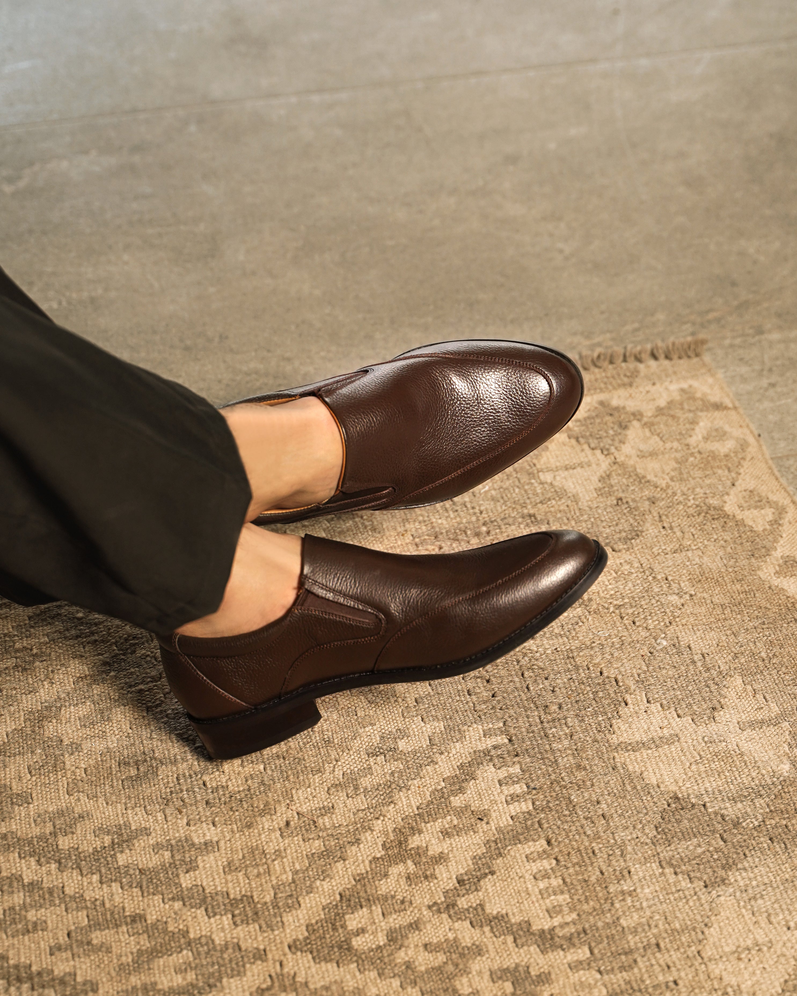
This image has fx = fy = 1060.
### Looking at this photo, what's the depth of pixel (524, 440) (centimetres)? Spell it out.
Seventy-four centimetres.

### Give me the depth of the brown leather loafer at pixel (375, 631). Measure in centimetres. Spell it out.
Sixty-four centimetres.

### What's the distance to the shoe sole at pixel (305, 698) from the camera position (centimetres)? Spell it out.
Sixty-five centimetres.

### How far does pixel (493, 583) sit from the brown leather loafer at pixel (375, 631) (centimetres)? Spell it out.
Eight centimetres.

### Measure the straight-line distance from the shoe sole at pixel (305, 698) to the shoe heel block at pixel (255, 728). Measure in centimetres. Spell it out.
Four centimetres.

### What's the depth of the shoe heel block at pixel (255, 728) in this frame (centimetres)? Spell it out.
Sixty-five centimetres.

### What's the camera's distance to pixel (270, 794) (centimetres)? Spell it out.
Sixty-five centimetres.

